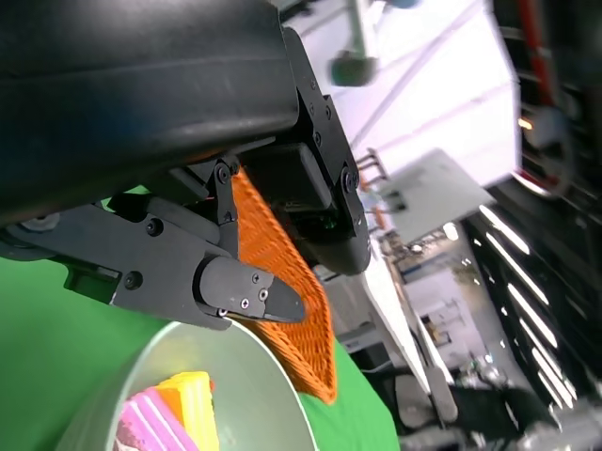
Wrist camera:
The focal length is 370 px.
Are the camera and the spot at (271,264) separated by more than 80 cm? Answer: No
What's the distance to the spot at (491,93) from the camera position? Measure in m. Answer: Approx. 1.951 m
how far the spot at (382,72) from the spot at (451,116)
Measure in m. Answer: Approx. 0.484 m
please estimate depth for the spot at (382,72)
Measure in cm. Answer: Approx. 182.6 cm
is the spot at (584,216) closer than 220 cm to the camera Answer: No
